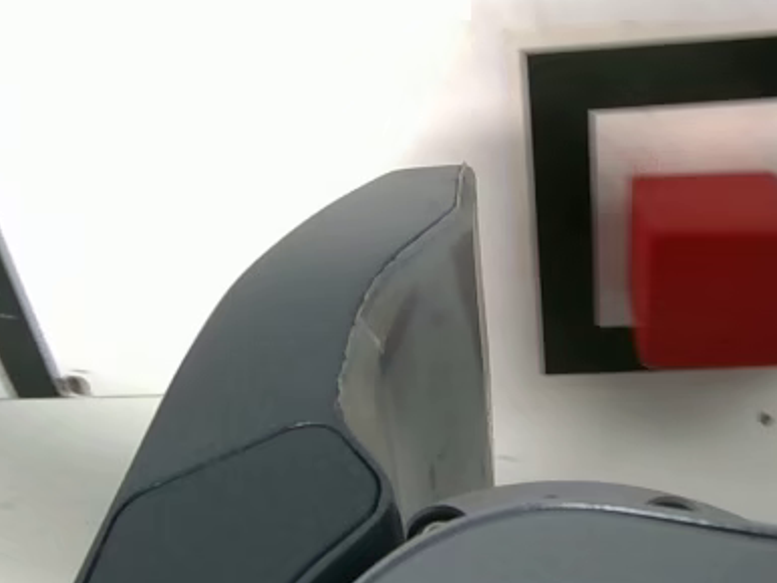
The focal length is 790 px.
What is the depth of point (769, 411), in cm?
25.9
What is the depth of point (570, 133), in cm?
22.1
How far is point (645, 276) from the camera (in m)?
0.205
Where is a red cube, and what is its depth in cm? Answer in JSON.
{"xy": [723, 246], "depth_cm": 19.2}
